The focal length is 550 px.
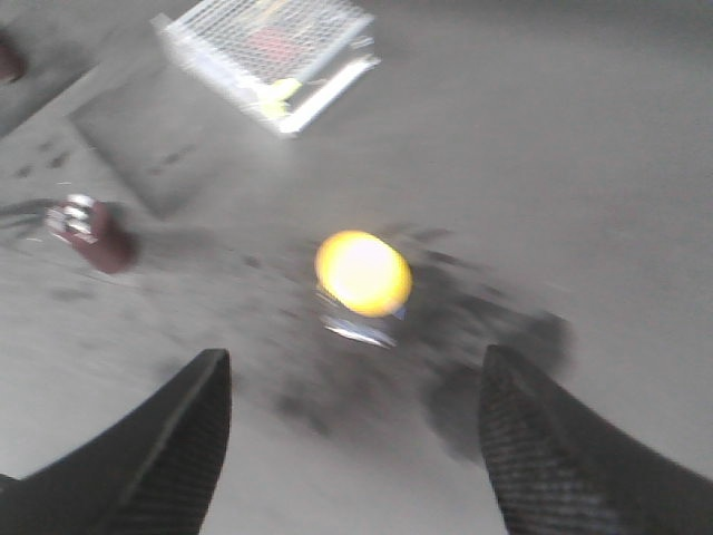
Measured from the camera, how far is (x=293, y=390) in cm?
32.2

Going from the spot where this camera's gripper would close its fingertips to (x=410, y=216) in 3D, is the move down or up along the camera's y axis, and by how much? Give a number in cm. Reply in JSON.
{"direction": "up", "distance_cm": 5.3}

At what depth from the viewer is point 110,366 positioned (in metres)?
0.329

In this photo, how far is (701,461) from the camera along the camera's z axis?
0.303 m

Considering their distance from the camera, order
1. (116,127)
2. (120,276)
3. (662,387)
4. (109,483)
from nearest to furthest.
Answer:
1. (109,483)
2. (662,387)
3. (120,276)
4. (116,127)

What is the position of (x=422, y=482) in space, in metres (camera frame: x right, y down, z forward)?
(0.036, 0.126, 0.301)

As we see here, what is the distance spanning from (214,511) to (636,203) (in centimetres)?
32.4

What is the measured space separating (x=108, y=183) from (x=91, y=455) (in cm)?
34.4

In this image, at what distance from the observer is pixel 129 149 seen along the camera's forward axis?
39.6 cm

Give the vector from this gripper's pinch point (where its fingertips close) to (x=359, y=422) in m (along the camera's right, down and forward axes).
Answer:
(0.002, 0.068, 0.193)

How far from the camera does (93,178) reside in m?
0.386

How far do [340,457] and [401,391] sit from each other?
1.97 inches

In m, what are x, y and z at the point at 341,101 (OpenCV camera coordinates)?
(-0.011, -0.111, 0.415)

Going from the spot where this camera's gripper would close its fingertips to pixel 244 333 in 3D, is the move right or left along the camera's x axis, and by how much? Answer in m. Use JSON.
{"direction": "left", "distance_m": 0.068}

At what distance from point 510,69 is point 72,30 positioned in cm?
35.0

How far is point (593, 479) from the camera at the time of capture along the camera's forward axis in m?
0.071

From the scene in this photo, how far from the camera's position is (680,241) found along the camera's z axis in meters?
0.361

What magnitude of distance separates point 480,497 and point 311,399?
10.6cm

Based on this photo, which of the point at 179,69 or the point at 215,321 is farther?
the point at 179,69

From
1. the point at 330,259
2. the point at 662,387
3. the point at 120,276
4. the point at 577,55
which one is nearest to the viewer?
the point at 330,259

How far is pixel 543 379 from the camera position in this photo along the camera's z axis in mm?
101

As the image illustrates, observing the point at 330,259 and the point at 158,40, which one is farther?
the point at 158,40

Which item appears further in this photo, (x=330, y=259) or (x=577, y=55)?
(x=577, y=55)

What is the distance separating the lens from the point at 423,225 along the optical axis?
36.8 cm

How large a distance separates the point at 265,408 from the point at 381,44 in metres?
0.292

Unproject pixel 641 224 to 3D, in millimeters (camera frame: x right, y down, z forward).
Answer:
(188, -17, 367)

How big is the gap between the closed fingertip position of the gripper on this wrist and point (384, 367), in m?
0.211
